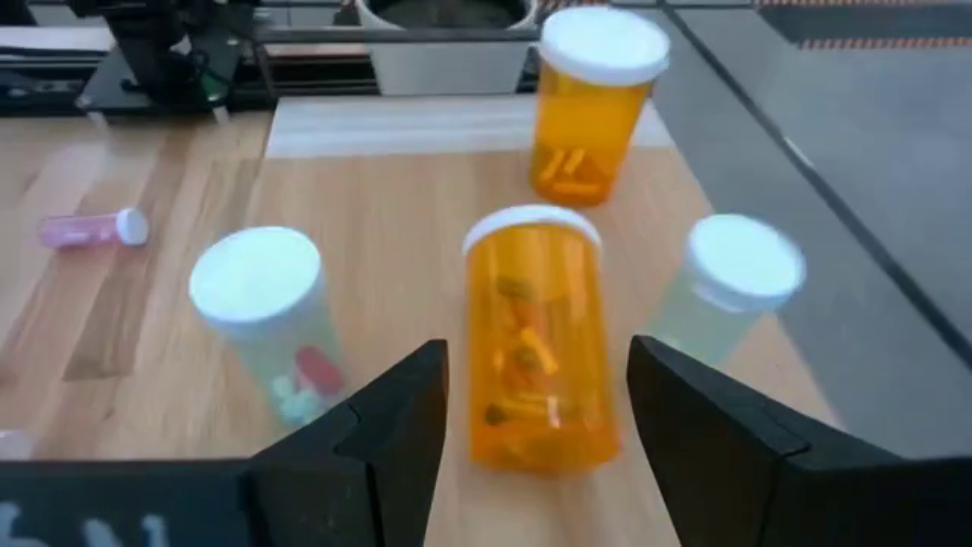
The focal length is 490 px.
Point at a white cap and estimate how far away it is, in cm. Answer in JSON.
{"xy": [605, 46], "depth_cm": 16.9}
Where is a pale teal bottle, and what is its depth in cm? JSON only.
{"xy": [744, 271], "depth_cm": 11.1}
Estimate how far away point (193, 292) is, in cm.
9.7
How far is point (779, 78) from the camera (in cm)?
232.5
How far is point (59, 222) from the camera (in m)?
0.351
